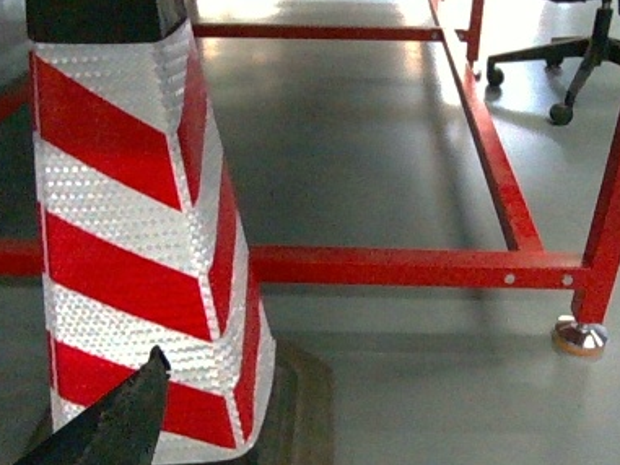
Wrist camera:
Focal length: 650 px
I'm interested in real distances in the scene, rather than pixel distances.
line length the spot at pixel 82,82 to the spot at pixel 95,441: 18.7 in
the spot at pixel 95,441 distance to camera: 3.2 in
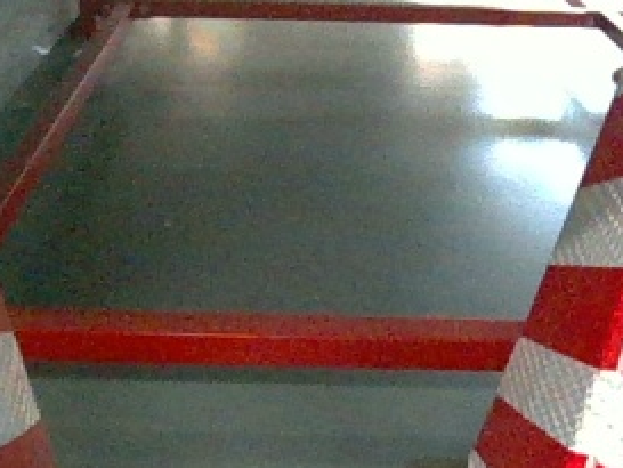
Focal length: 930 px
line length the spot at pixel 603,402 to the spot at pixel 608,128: 6.9 in
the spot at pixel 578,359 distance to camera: 23.2 in
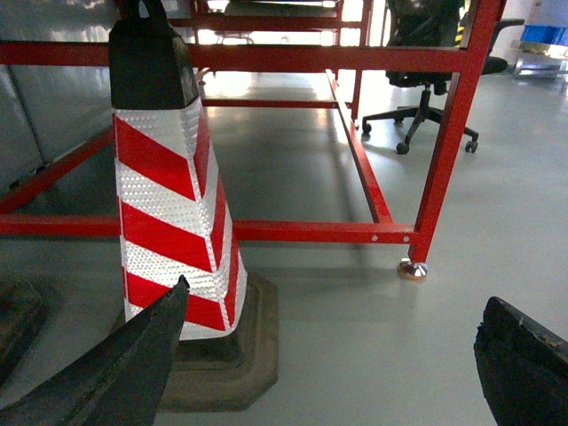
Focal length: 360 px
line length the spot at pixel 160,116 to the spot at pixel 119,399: 18.9 in
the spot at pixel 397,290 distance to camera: 36.0 in
